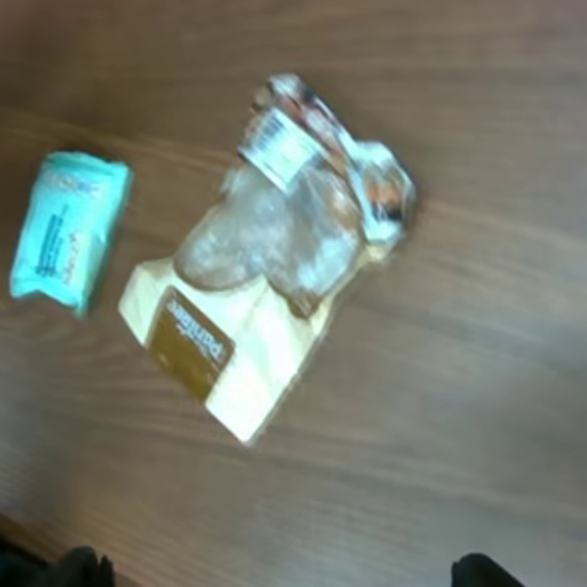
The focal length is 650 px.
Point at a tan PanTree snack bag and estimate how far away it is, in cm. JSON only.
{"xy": [228, 302], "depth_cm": 45.6}
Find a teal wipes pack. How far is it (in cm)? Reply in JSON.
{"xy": [82, 186], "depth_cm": 51.3}
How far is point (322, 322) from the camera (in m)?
0.46
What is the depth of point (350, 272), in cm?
44.5
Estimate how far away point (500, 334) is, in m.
0.41
